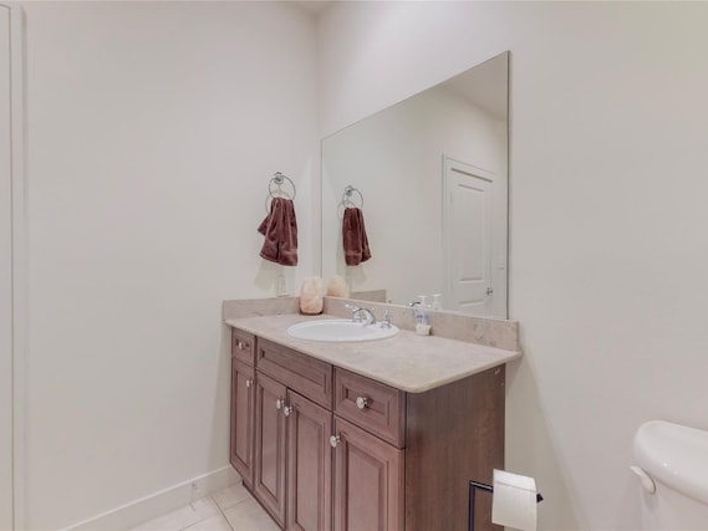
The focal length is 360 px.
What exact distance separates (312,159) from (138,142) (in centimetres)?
96

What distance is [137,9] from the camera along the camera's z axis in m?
1.69

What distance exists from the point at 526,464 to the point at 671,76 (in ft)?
4.24

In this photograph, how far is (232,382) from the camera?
6.40 feet

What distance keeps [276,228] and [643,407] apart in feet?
5.82

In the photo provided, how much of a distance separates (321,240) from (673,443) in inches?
72.4

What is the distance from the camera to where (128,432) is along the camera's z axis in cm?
169

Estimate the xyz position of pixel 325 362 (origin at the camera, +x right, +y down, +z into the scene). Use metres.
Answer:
(-0.10, 0.34, 1.26)

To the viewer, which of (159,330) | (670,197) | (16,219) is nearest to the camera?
(670,197)

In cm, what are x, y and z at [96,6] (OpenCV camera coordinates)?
(-112, -113, 159)

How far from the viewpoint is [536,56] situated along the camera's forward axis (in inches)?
48.4

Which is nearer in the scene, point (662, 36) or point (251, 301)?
point (662, 36)

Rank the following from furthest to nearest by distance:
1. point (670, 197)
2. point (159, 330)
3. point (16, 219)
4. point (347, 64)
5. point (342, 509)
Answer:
point (347, 64) → point (159, 330) → point (16, 219) → point (342, 509) → point (670, 197)

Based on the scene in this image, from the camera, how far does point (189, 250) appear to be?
1839 mm

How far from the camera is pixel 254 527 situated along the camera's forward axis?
5.39ft

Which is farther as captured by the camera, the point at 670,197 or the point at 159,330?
the point at 159,330

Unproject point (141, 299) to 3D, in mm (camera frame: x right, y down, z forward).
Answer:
(-1003, 159, 1710)

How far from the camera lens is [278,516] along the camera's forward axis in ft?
4.98

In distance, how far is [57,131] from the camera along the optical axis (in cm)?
152

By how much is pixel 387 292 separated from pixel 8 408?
163 centimetres

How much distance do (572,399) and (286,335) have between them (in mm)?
1098

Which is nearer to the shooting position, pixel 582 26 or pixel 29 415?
pixel 582 26

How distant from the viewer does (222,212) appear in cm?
194
